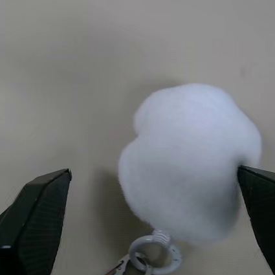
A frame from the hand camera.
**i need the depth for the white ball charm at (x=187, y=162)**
9.2 centimeters.

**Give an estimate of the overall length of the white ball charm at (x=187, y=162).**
6.1 centimeters.

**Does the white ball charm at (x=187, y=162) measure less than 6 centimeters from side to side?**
Yes.

